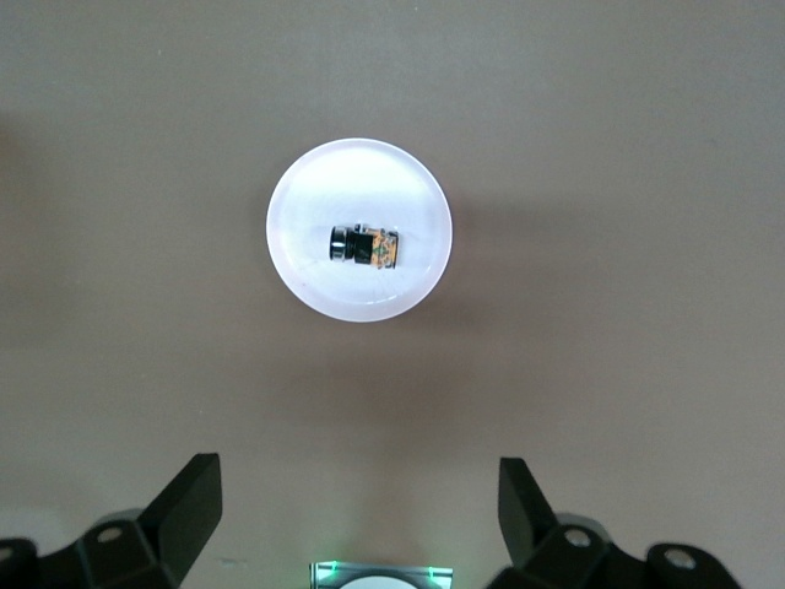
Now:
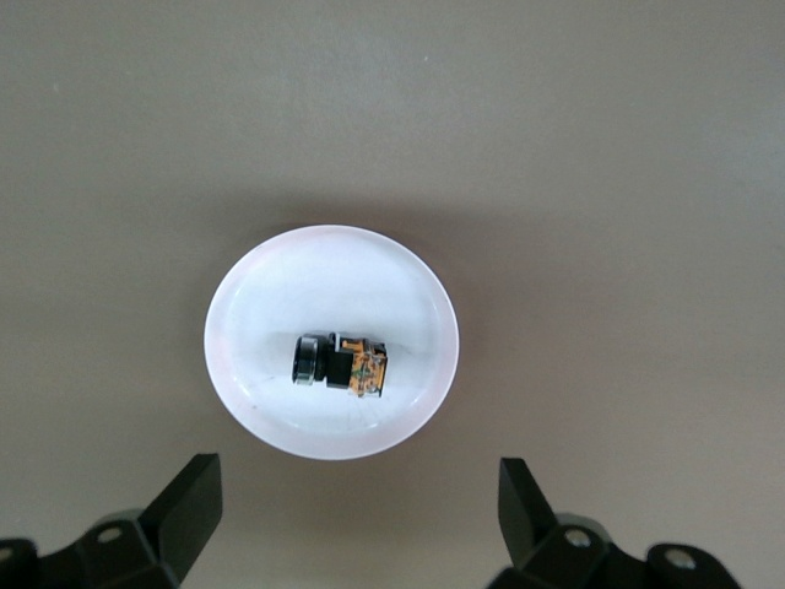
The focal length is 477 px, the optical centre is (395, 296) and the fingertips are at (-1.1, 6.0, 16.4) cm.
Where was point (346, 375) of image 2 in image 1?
[369, 253]
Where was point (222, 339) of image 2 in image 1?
[279, 232]
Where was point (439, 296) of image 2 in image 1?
[436, 192]
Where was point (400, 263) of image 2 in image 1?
[406, 167]
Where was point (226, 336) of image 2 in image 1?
[281, 230]
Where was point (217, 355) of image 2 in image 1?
[276, 244]
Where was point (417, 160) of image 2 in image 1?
[415, 86]
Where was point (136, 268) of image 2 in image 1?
[216, 180]
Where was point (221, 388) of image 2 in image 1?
[280, 269]
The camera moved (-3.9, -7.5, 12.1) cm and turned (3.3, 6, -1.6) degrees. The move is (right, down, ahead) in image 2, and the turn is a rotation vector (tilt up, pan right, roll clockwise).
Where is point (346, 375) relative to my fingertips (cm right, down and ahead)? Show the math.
In image 1: (369, 253)
Lens distortion: small
Without the rotation = (369, 253) rotated by (-3.3, -6, 1.6) degrees = (319, 279)
Disparity in y = 279 - 375 = -96 px
Pixels from centre = 279 - 296 = -17 px
Depth = (focal length * move down - pixels from centre * move ahead) / disparity = (477 * (-7.5) - (-17) * 12.1) / (-96) = (-3577.5 - (-205.7)) / (-96) = -3371.8 / (-96) = 35.1 cm
Right of the camera = (x - centre x) * depth / focal length = (346 - 395) * 35.1 / 477 = -3.6 cm
Down from the camera = (y - centre y) * depth / focal length = (375 - 296) * 35.1 / 477 = 5.8 cm
Offset = (right, down, depth) - fingertips = (-3.6, 5.8, 35.1) - (-1.1, 6.0, 16.4) = (-2.5, -0.2, 18.7) cm
Between the fingers? no
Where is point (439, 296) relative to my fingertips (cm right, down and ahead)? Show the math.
In image 1: (436, 192)
Lens distortion: small
Without the rotation = (436, 192) rotated by (-3.3, -6, 1.6) degrees = (388, 221)
Disparity in y = 221 - 296 = -75 px
Pixels from centre = 221 - 296 = -75 px
Depth = (focal length * move down - pixels from centre * move ahead) / disparity = (477 * (-7.5) - (-75) * 12.1) / (-75) = (-3577.5 - (-907.5)) / (-75) = -2670 / (-75) = 35.6 cm
Right of the camera = (x - centre x) * depth / focal length = (439 - 395) * 35.6 / 477 = 3.3 cm
Down from the camera = (y - centre y) * depth / focal length = (296 - 296) * 35.6 / 477 = 0.0 cm
Offset = (right, down, depth) - fingertips = (3.3, 0.0, 35.6) - (-1.1, 6.0, 16.4) = (4.4, -6.0, 19.2) cm
Between the fingers? no
